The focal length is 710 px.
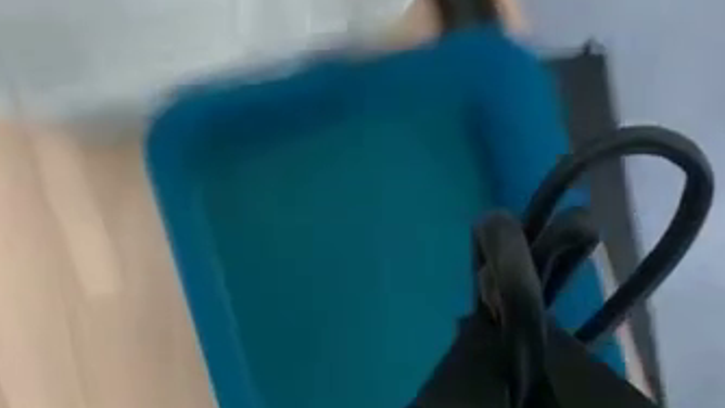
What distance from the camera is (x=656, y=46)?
1249mm

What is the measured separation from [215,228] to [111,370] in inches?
2.39

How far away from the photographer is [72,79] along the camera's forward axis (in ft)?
0.868

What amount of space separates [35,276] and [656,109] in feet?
3.899

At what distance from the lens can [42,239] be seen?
258mm

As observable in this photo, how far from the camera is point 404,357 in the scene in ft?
0.896

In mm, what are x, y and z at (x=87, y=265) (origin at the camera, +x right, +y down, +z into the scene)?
(-95, 22, 260)

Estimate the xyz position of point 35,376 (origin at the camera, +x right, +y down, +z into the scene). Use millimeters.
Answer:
(-110, 59, 253)

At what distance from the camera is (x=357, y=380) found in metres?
0.269

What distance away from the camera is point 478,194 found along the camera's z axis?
28.4cm

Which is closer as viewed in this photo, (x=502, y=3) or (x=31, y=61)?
(x=31, y=61)

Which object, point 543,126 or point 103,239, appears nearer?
point 543,126

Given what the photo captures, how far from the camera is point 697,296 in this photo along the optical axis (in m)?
1.206

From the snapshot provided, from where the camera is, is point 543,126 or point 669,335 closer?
point 543,126

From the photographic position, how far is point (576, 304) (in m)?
0.236

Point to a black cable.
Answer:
[587,237]

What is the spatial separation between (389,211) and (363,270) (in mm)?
25

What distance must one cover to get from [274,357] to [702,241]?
3.789 ft
